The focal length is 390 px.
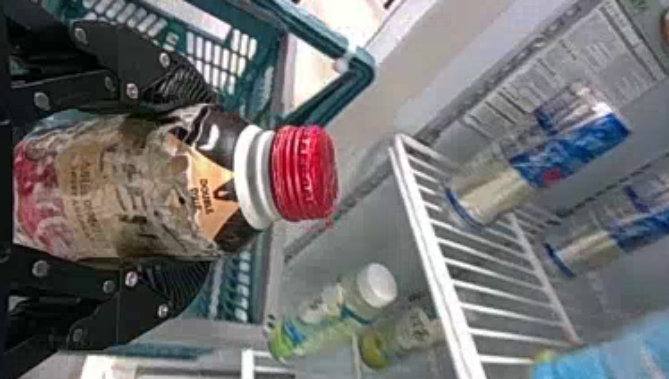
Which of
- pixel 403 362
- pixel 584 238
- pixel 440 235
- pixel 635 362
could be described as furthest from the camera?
pixel 403 362

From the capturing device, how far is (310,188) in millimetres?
145

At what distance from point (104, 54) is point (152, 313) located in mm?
92

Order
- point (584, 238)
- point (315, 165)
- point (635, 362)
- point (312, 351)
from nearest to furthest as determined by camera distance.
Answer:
point (315, 165) < point (635, 362) < point (584, 238) < point (312, 351)

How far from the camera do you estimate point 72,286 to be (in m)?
0.112

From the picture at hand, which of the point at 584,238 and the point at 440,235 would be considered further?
the point at 584,238

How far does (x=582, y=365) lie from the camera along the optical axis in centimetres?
22.1

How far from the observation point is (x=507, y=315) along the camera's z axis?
10.95 inches

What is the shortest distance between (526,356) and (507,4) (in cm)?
24.9

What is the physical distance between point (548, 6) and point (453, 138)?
133mm

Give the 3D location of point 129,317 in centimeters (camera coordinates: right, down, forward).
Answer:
(-7.0, 4.4, 13.4)

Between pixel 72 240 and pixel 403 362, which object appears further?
pixel 403 362

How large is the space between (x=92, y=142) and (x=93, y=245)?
0.136ft

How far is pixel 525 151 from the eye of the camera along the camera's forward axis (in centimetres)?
27.2

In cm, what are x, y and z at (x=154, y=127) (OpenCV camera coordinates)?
(-6.9, -2.4, 14.8)

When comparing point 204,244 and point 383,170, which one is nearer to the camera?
point 204,244

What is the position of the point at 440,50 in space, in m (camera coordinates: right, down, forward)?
(0.083, -0.108, 0.298)

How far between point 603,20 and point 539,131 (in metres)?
0.114

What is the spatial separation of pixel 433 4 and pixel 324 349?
35.8 centimetres

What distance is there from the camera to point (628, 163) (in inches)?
17.55

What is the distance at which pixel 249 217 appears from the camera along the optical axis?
0.150 metres

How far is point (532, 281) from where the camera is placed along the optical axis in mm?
350

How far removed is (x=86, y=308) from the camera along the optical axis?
12.1 cm
